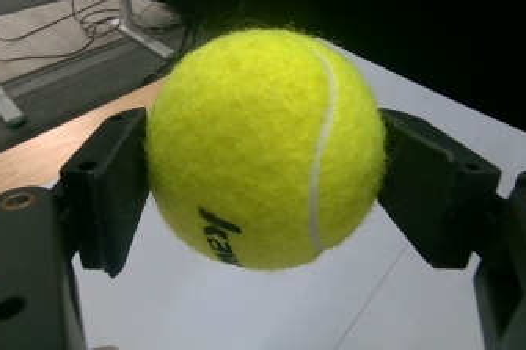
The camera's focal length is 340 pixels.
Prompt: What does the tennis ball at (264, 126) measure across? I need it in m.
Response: about 0.07 metres

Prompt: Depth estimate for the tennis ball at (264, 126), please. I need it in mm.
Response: about 79 millimetres

